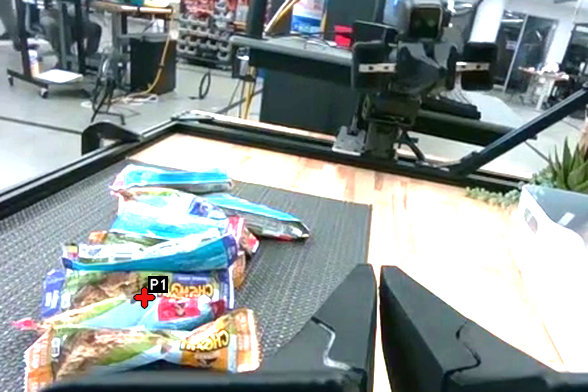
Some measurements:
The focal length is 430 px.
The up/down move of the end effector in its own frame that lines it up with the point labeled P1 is 126 mm down.
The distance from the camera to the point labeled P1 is 337 mm.
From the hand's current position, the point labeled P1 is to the left.
